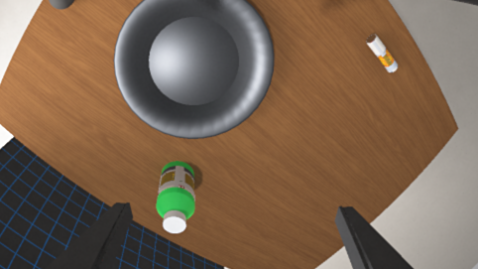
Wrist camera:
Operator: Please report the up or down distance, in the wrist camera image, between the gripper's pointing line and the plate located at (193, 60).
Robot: 0.8 centimetres up in the wrist view.
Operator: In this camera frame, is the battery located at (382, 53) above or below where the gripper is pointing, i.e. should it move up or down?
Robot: Shift up, then it points at the battery located at (382, 53).
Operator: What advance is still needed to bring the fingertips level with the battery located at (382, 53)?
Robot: 32.0 centimetres in the pointing direction.
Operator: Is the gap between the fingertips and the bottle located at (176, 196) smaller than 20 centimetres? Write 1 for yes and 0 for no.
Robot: 0
